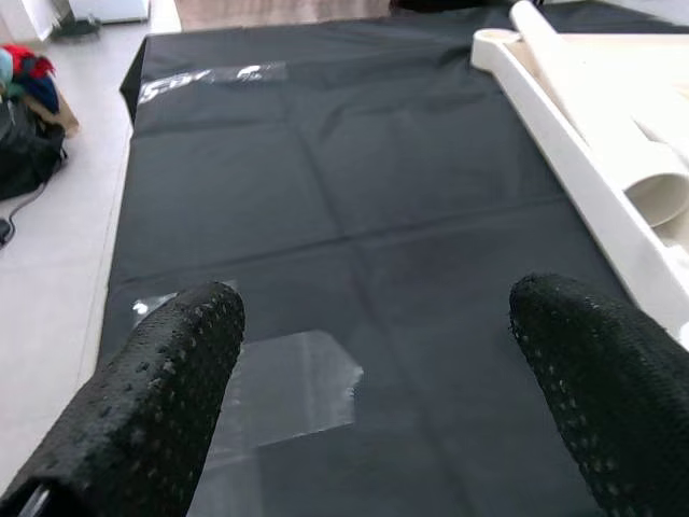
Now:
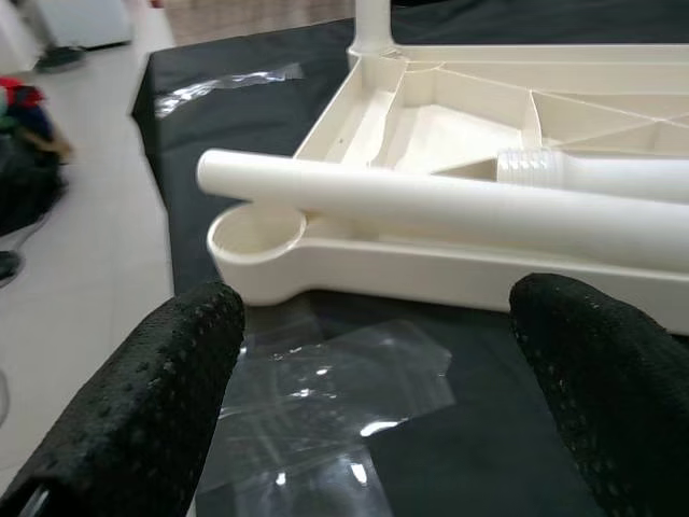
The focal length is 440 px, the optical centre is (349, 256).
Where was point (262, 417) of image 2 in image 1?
hidden
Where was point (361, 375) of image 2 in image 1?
[269, 383]
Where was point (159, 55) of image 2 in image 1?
[154, 40]
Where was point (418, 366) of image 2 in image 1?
[326, 380]
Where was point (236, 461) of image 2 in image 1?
hidden
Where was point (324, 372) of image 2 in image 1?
hidden
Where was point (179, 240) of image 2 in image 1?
[127, 231]
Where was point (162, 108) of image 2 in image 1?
[143, 95]
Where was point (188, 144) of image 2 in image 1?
[160, 135]
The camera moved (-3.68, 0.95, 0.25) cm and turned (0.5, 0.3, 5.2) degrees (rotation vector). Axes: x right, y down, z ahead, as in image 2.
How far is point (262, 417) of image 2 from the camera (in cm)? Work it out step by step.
Same point in image 1: hidden, so can't triangulate
Estimated depth: about 18.2 cm
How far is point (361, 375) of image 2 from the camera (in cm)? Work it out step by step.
Same point in image 1: (269, 383)
Lens distortion: small
Without the rotation = (269, 383) rotated by (-0.5, -0.3, -5.2) degrees = (278, 394)
Parallax in x = 278 - 361 = -83 px
Pixels from centre = 278 - 349 = -71 px
Depth = (focal length * move right - pixels from centre * move ahead) / parallax = (440 * (-3.68) - (-71) * 0.25) / (-83) = (-1619.2 - (-17.75)) / (-83) = -1601.45 / (-83) = 19.3 cm
